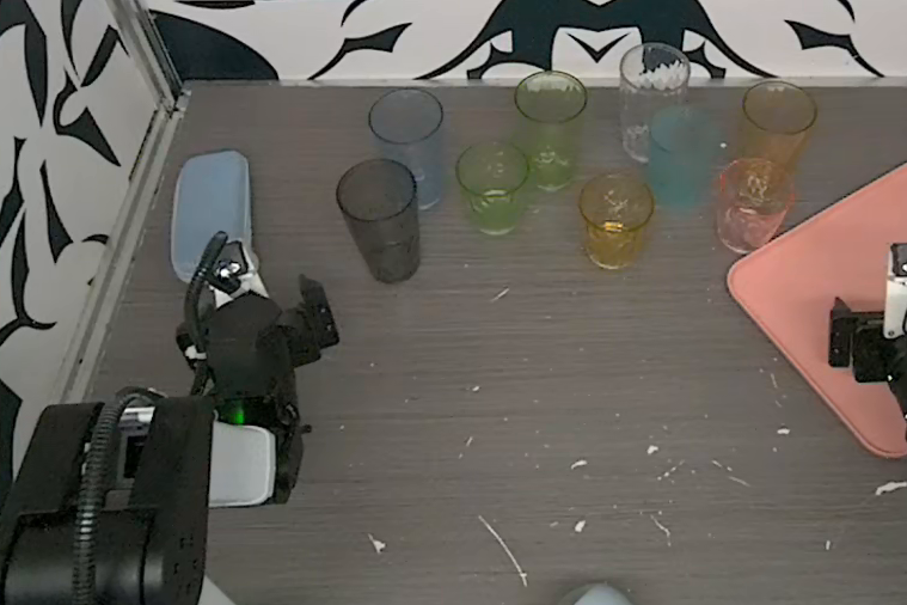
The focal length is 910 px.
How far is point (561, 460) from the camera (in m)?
0.903
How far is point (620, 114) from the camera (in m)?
1.115
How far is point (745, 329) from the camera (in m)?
1.004
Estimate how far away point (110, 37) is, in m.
1.162
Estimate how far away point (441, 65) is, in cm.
126.9
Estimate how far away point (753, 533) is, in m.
0.862
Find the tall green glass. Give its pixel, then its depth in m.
(550, 104), 1.039 m
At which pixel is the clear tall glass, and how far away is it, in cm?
(656, 83), 113.6 cm
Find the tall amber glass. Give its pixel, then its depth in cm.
(778, 117), 102.3 cm
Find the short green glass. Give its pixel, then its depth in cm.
(494, 191), 111.5 cm
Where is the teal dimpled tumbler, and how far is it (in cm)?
(685, 151), 104.7 cm
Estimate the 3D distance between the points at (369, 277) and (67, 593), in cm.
61.9
